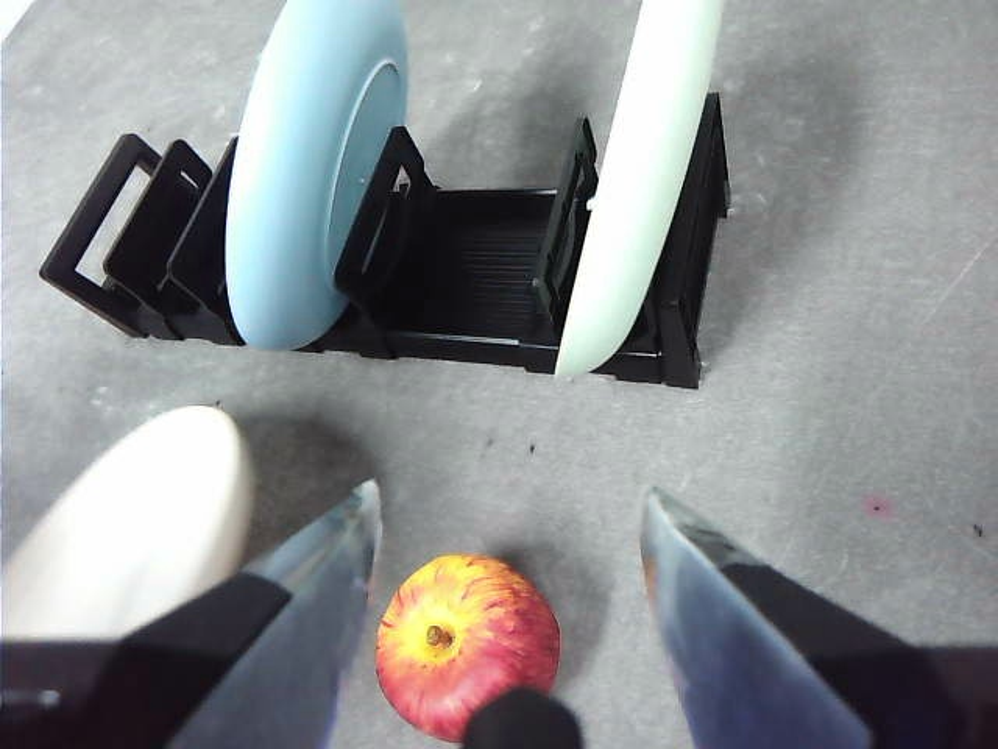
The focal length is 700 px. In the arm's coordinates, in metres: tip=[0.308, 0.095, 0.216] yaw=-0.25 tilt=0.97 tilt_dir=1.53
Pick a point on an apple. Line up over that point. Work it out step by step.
Apple: pixel (470, 632)
Going straight down, the gripper lands at: (645, 684)
Error right in the image ≈ -0.056 m
Error up in the image ≈ 0.010 m
Image right, in the arm's axes = (cos(yaw), sin(yaw)) = (cos(-0.25), sin(-0.25)) = (0.969, -0.247)
Image up, in the arm's axes = (-sin(yaw), cos(yaw)) = (0.247, 0.969)
Move = error right · image right + error up · image up = -0.056 · (0.969, -0.247) + 0.010 · (0.247, 0.969) = (-0.052, 0.024) m
New position = tip + move = (0.308, 0.095) + (-0.052, 0.024) = (0.256, 0.119) m
Distance to move = √((-0.052)² + 0.024²) = 0.057 m
Lined up to begin with (within 0.02 m)? 0.057 ≥ 0.02, so no
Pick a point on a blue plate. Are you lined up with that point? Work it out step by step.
Blue plate: pixel (328, 97)
Going straight down, the gripper lands at: (645, 684)
Error right in the image ≈ -0.088 m
Error up in the image ≈ 0.198 m
Image right, in the arm's axes = (cos(yaw), sin(yaw)) = (cos(-0.25), sin(-0.25)) = (0.969, -0.247)
Image up, in the arm's axes = (-sin(yaw), cos(yaw)) = (0.247, 0.969)
Move = error right · image right + error up · image up = -0.088 · (0.969, -0.247) + 0.198 · (0.247, 0.969) = (-0.036, 0.214) m
New position = tip + move = (0.308, 0.095) + (-0.036, 0.214) = (0.272, 0.309) m
Distance to move = √((-0.036)² + 0.214²) = 0.217 m
Lined up (within 0.02 m)? 0.217 ≥ 0.02, so no
